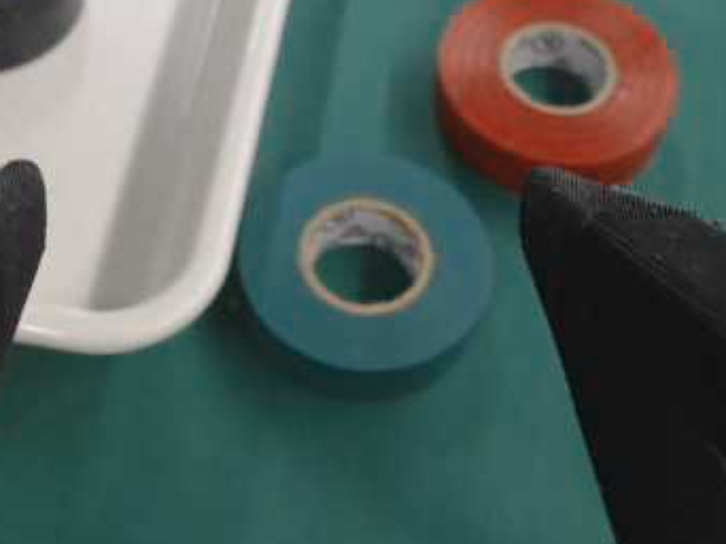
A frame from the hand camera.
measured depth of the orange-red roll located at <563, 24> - 17in
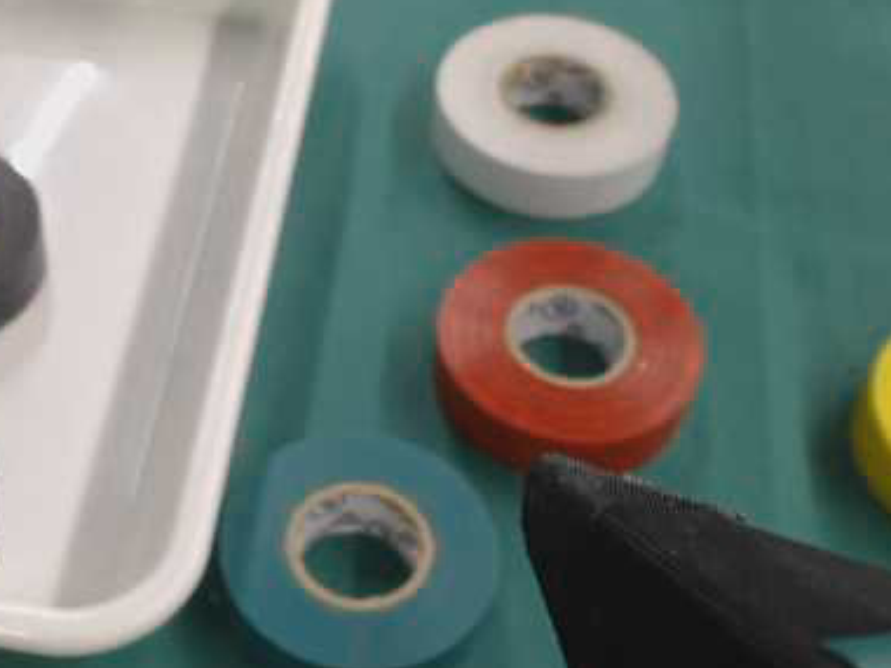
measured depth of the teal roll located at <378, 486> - 15in
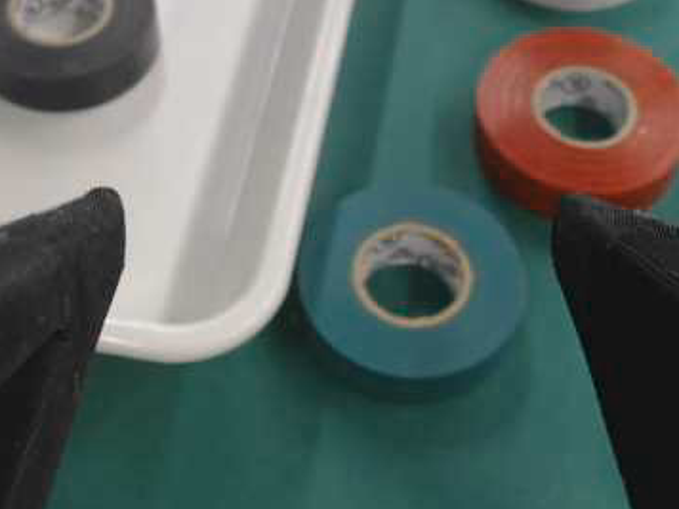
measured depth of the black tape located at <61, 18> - 17in
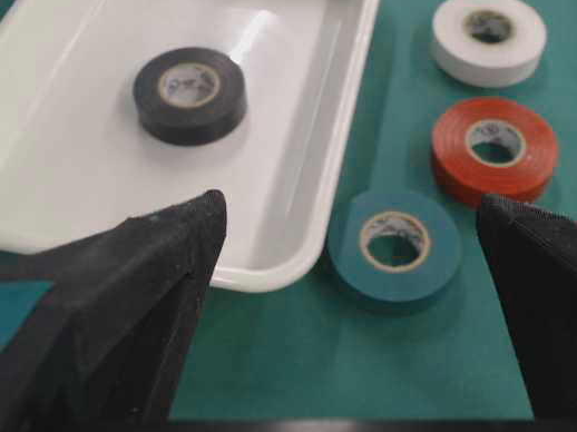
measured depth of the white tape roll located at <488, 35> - 19in
